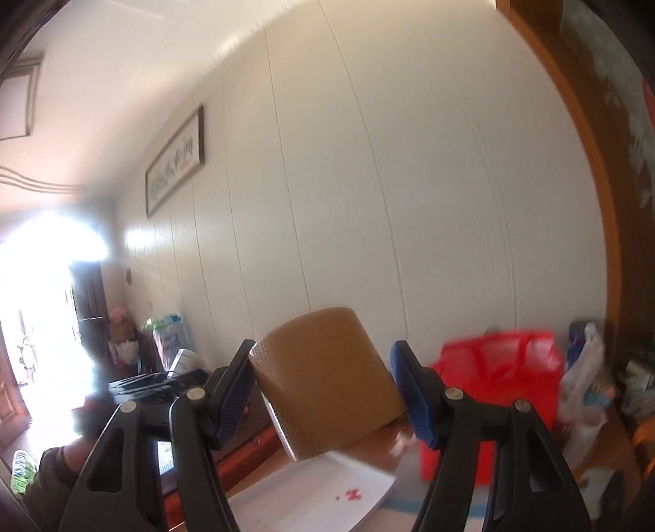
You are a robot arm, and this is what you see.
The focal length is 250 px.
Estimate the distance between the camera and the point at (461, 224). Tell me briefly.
Approximately 27.7 inches.
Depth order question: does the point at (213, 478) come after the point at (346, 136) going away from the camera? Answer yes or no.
no
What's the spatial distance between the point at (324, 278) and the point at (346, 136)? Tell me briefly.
Roughly 22.3 inches in a straight line.
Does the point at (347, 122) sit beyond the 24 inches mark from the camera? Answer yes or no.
yes
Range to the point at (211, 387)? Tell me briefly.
Roughly 3.0 inches.
